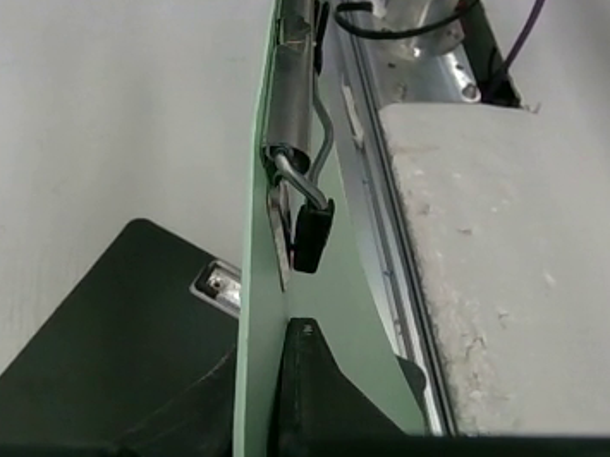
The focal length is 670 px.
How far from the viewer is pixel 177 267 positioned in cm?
42.8

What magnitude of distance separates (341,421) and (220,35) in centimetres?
50.7

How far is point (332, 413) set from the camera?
0.298ft

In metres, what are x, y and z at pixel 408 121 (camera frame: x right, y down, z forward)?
(0.080, -0.083, 0.525)

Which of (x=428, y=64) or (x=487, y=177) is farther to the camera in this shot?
(x=428, y=64)

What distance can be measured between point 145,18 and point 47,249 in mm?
227

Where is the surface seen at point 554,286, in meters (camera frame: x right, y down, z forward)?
(0.174, 0.040, 0.465)

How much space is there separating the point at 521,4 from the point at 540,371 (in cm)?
37.9

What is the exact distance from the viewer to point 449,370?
1.363ft

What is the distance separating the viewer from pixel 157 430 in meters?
0.086

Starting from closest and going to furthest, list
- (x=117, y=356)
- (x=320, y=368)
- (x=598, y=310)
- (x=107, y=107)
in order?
(x=320, y=368), (x=117, y=356), (x=598, y=310), (x=107, y=107)

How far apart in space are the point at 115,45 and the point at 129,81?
4.0 cm

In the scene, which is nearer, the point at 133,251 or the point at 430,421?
the point at 430,421

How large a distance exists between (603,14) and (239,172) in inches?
16.38

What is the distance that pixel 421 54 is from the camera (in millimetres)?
567

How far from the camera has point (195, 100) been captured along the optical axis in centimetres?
51.0

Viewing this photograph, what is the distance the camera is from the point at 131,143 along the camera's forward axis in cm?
47.7

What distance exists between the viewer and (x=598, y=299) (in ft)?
1.526

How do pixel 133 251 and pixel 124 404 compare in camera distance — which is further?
pixel 133 251

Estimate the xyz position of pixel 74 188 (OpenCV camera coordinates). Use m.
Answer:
(-0.153, -0.026, 0.449)

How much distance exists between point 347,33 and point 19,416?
0.399m

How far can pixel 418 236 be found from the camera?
467 millimetres

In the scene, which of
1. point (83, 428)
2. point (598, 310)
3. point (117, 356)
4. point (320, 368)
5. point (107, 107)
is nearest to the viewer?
point (320, 368)
